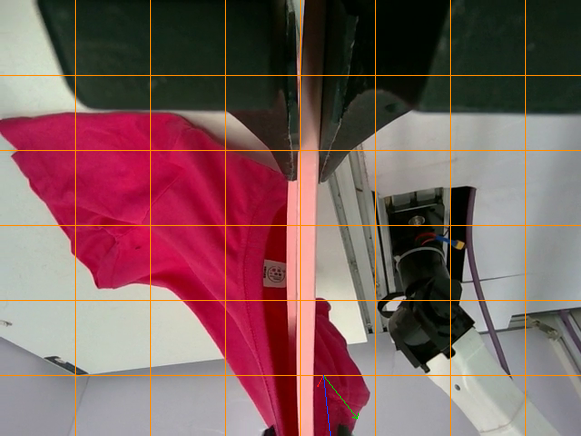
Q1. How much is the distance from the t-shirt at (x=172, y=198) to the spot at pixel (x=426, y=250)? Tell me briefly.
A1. About 13.0 inches apart.

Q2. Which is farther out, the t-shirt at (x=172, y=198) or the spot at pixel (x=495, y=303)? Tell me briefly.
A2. The spot at pixel (x=495, y=303) is the more distant one.

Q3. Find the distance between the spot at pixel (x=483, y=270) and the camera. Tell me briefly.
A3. It's about 21.8 inches away.

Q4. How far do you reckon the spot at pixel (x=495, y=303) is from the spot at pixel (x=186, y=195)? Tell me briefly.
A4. Roughly 22.1 inches.

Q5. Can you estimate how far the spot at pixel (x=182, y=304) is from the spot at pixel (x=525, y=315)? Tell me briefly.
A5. The distance is about 24.8 inches.

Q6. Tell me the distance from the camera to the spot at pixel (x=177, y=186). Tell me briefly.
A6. It's roughly 14.9 inches from the lens.

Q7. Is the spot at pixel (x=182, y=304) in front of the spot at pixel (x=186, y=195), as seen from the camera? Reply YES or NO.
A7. NO

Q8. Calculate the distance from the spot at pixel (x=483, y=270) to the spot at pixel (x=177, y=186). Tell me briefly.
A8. The distance is about 18.6 inches.

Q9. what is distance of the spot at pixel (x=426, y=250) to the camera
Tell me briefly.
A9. Estimated at 18.7 inches.

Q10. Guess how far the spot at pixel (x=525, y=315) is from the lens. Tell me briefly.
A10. That's 25.9 inches.

